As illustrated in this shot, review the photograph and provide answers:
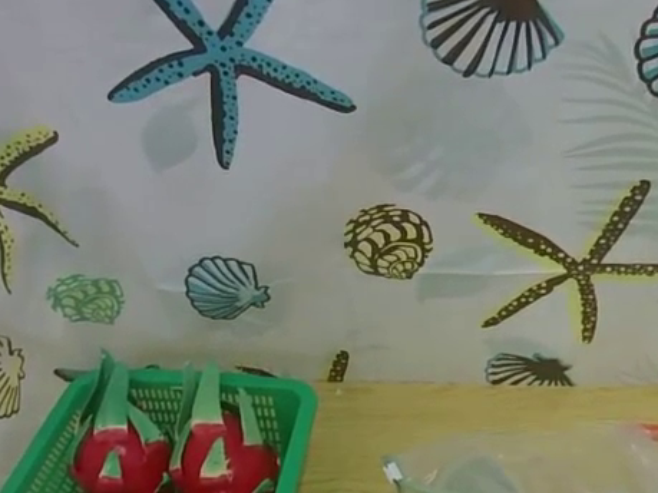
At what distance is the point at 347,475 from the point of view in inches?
28.28

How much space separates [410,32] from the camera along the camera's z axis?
52.2cm

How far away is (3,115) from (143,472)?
372 millimetres

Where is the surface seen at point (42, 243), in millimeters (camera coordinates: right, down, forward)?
(-288, -3, 719)

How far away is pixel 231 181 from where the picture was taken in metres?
0.63

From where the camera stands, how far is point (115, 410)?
0.67 m

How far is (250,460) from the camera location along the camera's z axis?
0.63 m

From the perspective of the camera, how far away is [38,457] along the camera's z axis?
652mm

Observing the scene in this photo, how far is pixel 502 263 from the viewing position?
667mm

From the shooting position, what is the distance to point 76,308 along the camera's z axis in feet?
2.58

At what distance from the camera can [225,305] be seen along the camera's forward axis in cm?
72.6

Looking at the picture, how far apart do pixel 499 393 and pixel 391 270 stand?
0.22 m

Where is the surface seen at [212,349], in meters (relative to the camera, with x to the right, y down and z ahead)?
(-0.131, 0.128, 0.802)

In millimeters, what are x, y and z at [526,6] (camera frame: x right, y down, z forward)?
(134, -181, 502)
